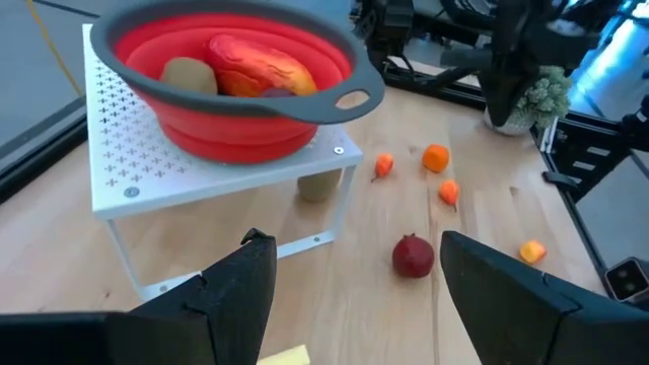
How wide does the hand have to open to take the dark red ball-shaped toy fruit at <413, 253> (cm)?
4.4 cm
